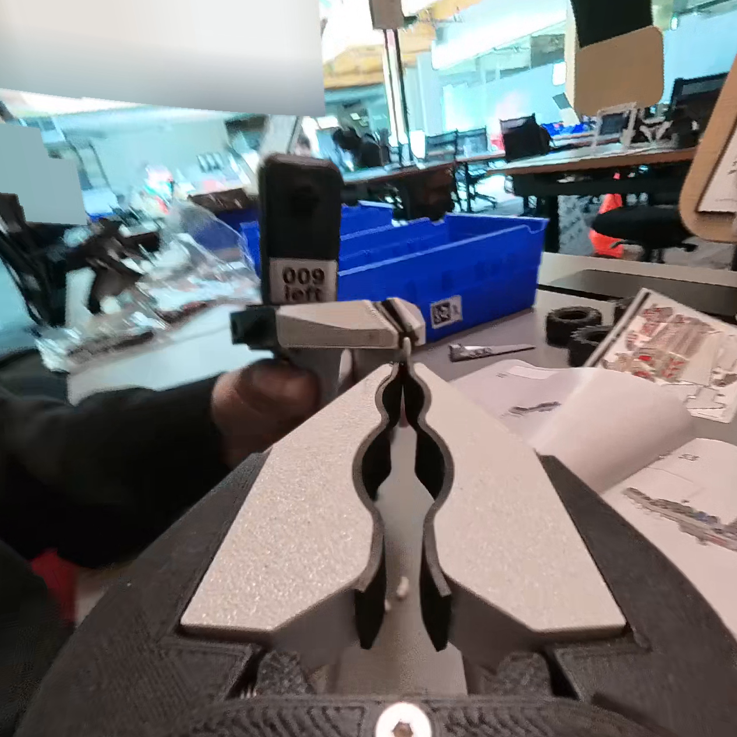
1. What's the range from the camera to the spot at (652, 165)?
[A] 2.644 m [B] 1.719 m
[B]
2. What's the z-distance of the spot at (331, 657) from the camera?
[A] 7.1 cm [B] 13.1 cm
[A]
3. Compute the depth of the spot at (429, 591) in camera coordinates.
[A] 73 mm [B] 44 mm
[A]
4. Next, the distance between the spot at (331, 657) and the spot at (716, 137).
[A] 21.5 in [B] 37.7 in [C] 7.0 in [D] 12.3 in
[A]
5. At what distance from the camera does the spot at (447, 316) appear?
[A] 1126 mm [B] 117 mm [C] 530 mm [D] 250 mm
[C]
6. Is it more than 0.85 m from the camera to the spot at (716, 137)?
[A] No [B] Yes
[A]
